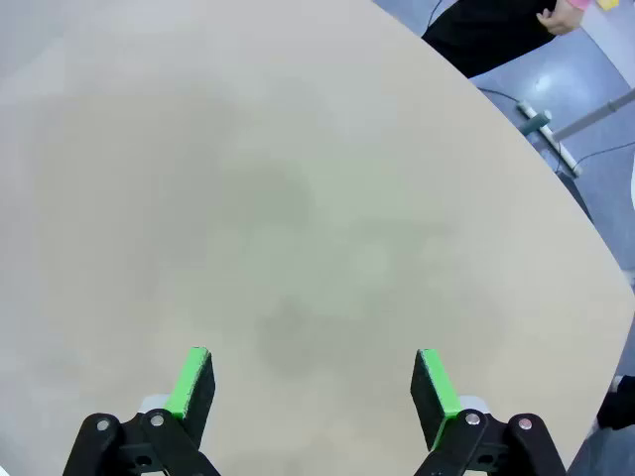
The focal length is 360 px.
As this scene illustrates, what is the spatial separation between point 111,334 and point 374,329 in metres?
0.200

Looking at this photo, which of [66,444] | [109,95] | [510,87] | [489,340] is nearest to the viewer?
[66,444]

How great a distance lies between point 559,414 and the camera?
302 millimetres

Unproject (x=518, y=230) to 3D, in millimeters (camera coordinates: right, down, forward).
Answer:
(195, -15, 317)

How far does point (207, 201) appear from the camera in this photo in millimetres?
258

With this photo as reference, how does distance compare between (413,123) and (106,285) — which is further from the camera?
(413,123)

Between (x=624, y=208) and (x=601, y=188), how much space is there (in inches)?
10.59

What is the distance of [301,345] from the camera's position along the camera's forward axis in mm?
258

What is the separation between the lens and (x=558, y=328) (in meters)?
0.314

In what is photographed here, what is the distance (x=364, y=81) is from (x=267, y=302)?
0.692 feet

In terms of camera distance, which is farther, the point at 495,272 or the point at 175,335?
the point at 495,272

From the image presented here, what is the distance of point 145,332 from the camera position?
23.4 centimetres

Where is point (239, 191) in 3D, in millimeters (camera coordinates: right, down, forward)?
(-60, -40, 264)

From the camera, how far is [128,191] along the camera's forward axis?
246mm

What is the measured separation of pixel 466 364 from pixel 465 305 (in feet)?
0.170

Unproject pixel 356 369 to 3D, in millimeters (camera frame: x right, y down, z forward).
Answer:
(28, 95, 263)

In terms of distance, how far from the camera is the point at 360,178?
0.941 ft

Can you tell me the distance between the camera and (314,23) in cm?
30.3

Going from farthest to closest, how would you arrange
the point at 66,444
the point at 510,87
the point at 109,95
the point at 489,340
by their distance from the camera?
the point at 510,87, the point at 489,340, the point at 109,95, the point at 66,444

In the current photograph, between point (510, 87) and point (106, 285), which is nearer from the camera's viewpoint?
point (106, 285)

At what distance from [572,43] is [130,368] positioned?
2.896m

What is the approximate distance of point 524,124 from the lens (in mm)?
1359

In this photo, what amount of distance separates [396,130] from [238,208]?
153mm
